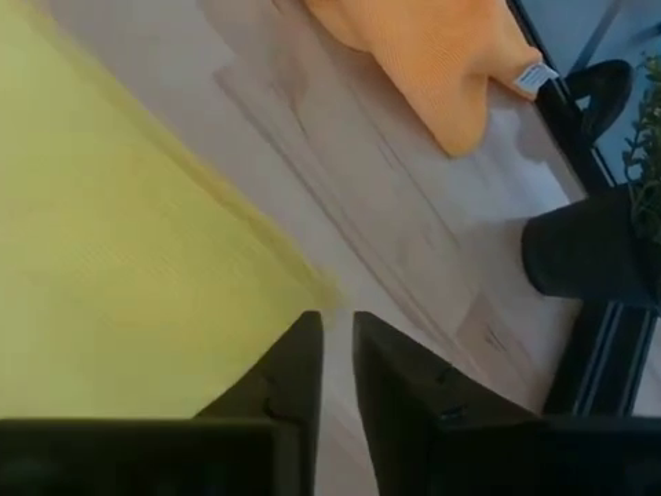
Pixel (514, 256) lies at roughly 0.350 meters from the camera.
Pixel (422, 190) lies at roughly 0.300 meters from the camera.
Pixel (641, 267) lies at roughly 0.284 meters from the camera.
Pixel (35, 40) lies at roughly 0.176 meters from the camera.
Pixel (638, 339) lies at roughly 0.390 meters from the camera.
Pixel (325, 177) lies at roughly 0.255 meters from the camera.
